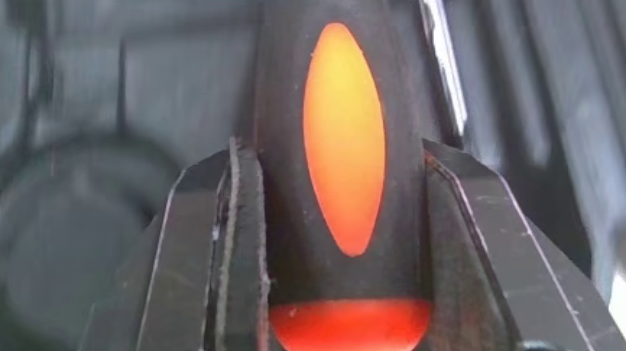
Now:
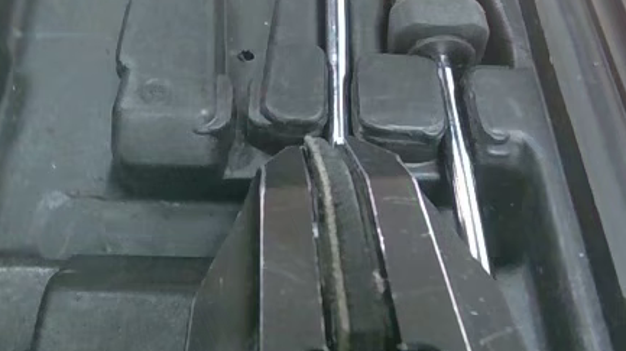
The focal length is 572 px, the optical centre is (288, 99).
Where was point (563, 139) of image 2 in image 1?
out of view
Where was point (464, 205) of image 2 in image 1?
out of view
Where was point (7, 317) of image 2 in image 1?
[98, 76]
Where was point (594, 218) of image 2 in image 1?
out of view
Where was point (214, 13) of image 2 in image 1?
out of view
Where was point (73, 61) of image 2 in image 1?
out of view
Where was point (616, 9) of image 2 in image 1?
out of view
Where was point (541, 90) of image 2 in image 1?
out of view
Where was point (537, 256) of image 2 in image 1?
out of view
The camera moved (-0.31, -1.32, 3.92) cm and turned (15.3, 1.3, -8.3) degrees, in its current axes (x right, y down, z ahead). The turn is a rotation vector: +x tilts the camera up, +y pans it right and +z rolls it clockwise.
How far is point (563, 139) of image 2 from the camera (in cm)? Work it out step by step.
In image 1: out of view, so can't triangulate
Depth ≈ 11.1 cm
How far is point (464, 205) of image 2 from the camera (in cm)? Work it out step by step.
In image 1: out of view, so can't triangulate
Depth ≈ 10.9 cm
